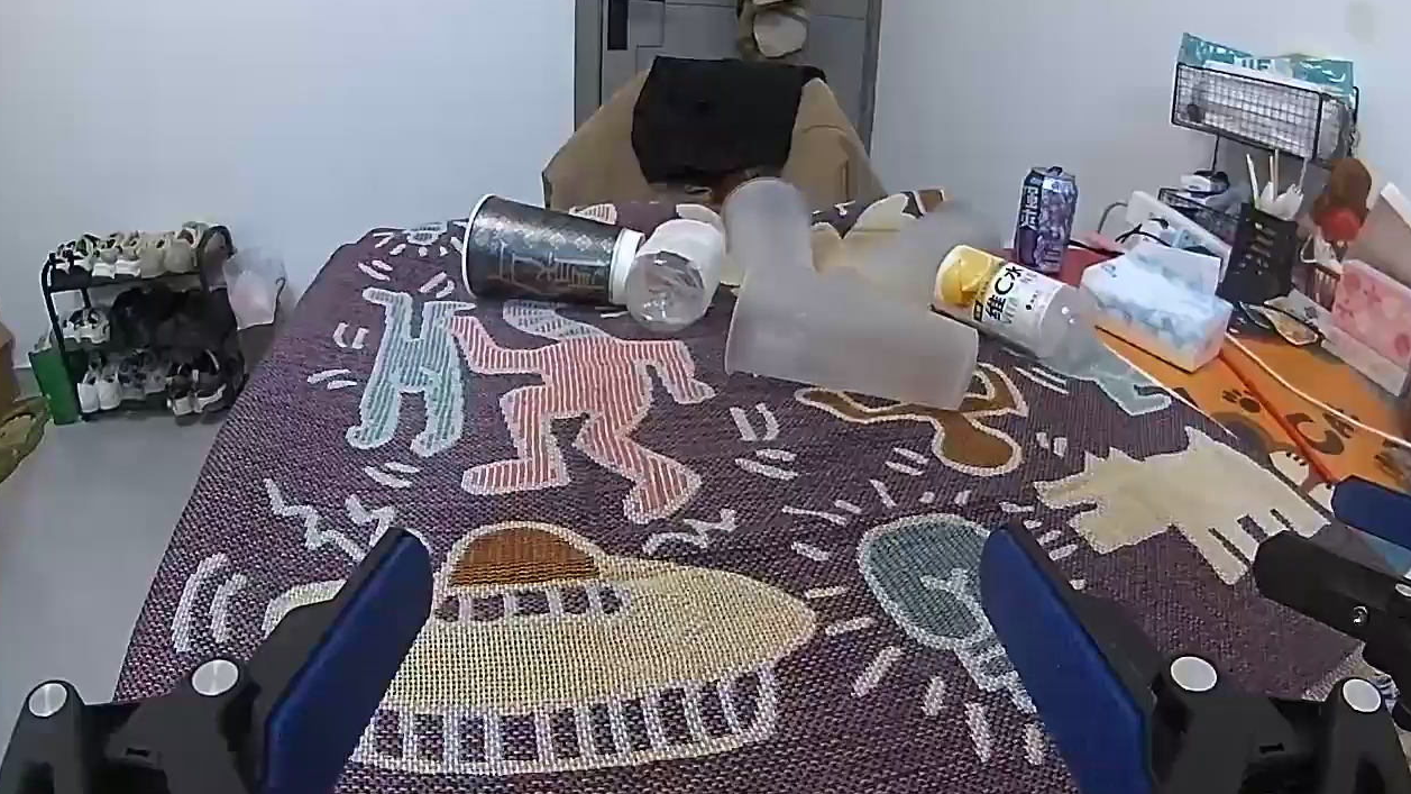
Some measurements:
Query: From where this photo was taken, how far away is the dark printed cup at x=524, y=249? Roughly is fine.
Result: The estimated depth of the dark printed cup at x=524, y=249 from the camera is 527 millimeters.
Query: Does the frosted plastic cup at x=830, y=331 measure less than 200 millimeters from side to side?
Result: yes
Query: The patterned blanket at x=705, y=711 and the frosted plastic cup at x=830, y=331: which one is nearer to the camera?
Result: The patterned blanket and the frosted plastic cup at x=830, y=331 differ in depth, and the closer of them is the patterned blanket.
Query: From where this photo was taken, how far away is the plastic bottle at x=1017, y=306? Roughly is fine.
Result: The plastic bottle at x=1017, y=306 is at a depth of 494 millimeters.
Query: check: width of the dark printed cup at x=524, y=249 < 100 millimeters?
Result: yes
